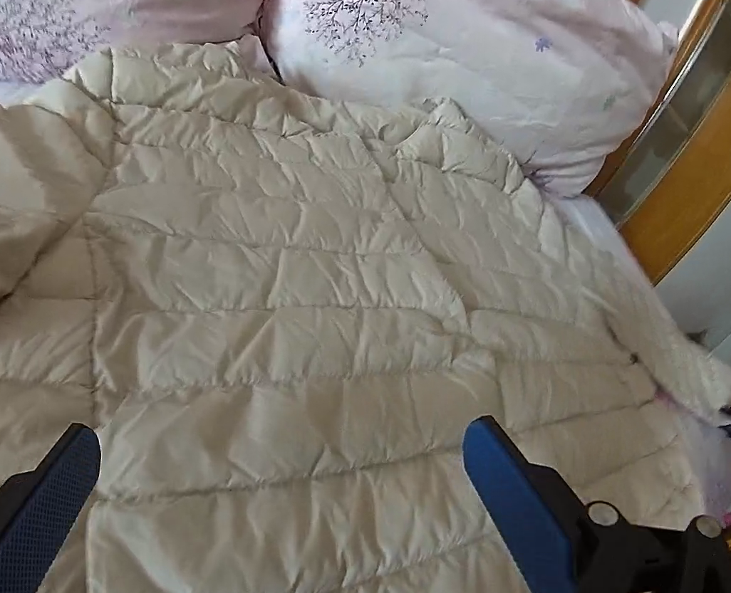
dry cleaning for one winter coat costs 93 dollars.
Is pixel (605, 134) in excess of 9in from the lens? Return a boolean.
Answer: True
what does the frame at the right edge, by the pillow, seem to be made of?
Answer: looks like wood
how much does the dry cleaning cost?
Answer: 93 dollars
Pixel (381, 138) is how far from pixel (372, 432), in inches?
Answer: 11.2in.
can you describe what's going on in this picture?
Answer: a beige quilted puffer jacket is spread out on a bed in front of white floral pillows, with the blue and black fingers of a gripper in the foreground.
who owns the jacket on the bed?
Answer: the photo can't tell me who owns it.
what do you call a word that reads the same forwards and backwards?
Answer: it's called a palindrome.
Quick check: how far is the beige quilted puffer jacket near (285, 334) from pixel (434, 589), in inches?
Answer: 5.1in.
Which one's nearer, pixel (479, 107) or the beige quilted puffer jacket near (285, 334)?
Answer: The beige quilted puffer jacket near (285, 334).
